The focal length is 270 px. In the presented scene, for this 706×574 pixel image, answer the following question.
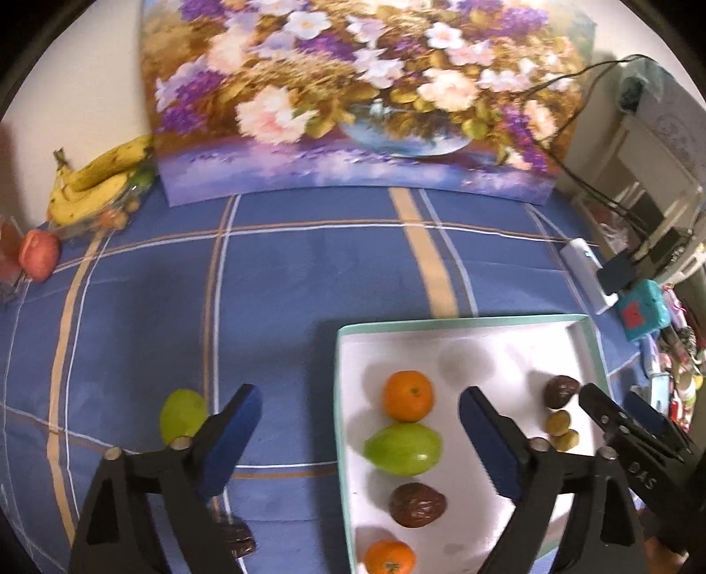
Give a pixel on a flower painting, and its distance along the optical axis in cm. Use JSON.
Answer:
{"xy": [353, 97], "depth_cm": 22.3}

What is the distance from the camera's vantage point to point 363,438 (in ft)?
0.602

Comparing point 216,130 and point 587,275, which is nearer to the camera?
point 216,130

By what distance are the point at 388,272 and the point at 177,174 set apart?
276mm

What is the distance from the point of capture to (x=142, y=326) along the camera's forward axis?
198 mm

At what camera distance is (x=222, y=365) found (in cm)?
19.5

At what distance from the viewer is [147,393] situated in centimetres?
17.2

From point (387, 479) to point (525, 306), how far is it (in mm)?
224

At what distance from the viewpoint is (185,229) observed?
25.4 centimetres

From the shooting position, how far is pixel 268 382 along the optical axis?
19.5 cm

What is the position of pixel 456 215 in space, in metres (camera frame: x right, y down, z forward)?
(0.124, -0.119, 0.309)

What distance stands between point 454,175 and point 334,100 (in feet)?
0.605

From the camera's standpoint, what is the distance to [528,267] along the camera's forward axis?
287mm

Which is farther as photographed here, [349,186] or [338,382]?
[349,186]

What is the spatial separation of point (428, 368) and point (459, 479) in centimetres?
9.8

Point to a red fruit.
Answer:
(40, 258)

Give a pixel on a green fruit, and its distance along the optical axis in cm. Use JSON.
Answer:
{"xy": [404, 448], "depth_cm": 15.4}

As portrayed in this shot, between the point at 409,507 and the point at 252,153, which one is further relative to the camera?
the point at 252,153

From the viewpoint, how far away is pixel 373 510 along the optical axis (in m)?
0.158

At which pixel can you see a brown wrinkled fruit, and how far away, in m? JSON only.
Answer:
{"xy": [417, 504], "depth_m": 0.139}

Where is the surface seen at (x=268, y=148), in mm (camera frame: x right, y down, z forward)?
(-98, -181, 252)
